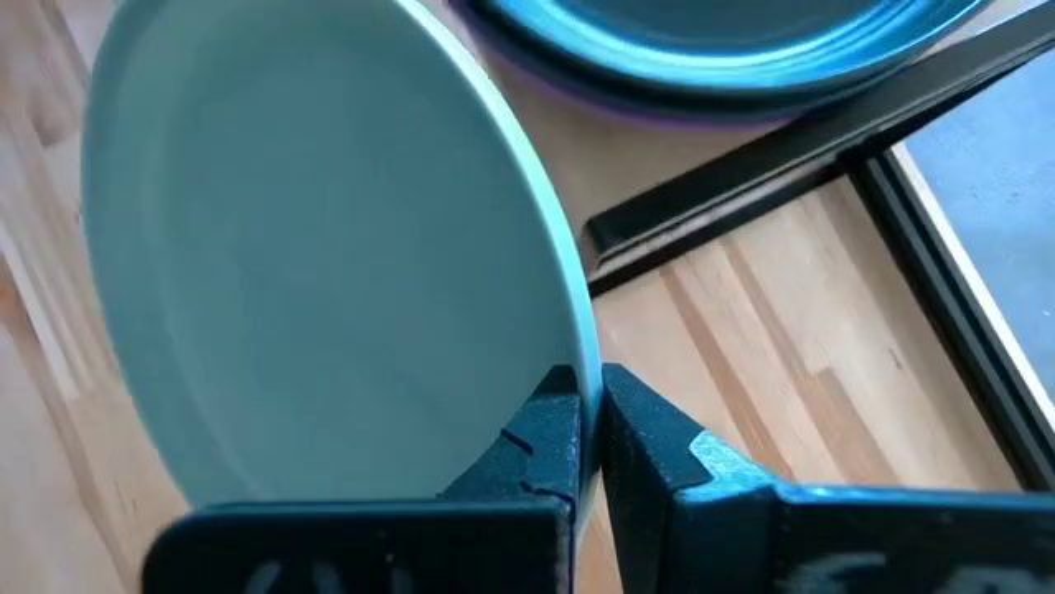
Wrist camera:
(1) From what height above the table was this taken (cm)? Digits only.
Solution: 32.7
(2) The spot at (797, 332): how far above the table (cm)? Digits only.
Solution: 0.0
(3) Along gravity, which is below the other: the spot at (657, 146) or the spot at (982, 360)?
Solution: spot at (982, 360)
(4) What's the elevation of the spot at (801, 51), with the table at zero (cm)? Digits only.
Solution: 19.2
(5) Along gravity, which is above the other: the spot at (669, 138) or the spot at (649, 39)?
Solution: spot at (649, 39)
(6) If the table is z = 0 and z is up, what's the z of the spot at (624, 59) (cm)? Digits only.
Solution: 19.2
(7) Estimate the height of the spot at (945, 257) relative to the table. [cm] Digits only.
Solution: 1.6
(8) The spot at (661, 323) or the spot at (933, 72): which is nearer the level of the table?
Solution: spot at (661, 323)
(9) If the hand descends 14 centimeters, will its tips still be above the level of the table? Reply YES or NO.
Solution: YES
